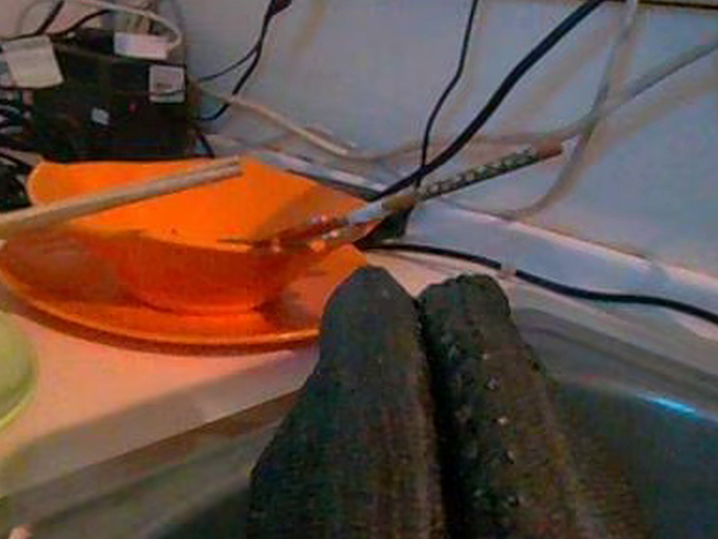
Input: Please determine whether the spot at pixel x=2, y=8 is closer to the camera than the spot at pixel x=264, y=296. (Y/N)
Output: N.
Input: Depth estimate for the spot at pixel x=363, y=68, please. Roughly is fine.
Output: It's 59 cm away.
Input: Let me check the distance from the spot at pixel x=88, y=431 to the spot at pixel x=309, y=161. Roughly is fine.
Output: roughly 39 cm
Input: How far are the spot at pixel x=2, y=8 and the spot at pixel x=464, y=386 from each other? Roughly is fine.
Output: Best guess: 85 cm.
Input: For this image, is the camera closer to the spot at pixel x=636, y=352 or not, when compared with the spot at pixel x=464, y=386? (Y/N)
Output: N.
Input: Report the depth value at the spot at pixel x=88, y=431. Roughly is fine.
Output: It's 29 cm away.
